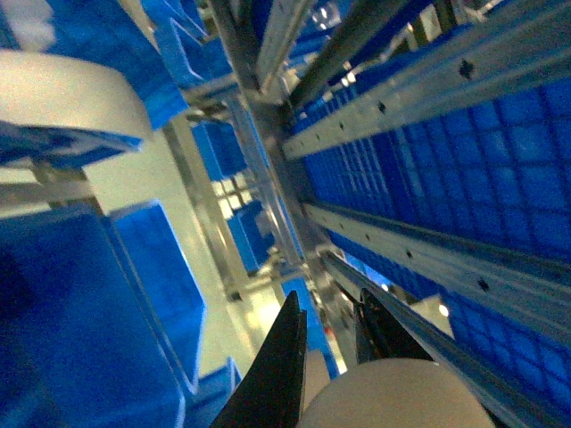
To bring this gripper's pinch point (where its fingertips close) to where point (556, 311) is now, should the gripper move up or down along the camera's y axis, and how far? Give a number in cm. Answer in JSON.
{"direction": "down", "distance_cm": 3.6}

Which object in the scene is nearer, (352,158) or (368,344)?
(368,344)

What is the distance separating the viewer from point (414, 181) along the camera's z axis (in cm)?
39.0

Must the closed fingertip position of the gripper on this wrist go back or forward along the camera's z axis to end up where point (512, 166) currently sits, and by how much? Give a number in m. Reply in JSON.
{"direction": "forward", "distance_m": 0.141}

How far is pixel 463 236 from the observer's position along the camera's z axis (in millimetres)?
327

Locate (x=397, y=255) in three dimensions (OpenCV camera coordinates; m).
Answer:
(0.123, 0.040, 0.426)

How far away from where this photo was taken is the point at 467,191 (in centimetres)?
30.3

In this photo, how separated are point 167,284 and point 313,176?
1.467 ft

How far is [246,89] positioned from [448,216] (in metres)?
0.615

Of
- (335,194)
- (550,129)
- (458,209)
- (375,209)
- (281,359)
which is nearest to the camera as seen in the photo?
(281,359)

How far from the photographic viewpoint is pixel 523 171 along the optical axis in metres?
0.235

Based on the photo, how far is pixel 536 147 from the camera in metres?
0.216

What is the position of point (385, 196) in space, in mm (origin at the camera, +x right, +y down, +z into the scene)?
(119, -33, 463)

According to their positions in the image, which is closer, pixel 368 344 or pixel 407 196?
pixel 368 344

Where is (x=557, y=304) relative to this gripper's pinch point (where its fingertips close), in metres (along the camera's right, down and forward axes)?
(0.159, 0.030, 0.126)

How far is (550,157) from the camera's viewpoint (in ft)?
0.686

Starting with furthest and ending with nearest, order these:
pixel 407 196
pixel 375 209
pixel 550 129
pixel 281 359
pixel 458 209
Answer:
pixel 375 209, pixel 407 196, pixel 458 209, pixel 550 129, pixel 281 359

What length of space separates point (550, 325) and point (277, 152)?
27.67 inches

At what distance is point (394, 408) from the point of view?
68mm

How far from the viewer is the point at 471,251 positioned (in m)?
0.304

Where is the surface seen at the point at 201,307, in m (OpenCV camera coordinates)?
(-0.227, 0.209, 0.874)

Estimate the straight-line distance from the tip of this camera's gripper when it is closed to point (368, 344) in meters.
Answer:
0.019

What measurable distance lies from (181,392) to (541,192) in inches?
19.16

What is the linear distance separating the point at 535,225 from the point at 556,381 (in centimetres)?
14.4

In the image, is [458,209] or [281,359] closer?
[281,359]

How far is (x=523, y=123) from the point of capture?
0.715ft

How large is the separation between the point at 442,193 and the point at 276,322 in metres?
0.302
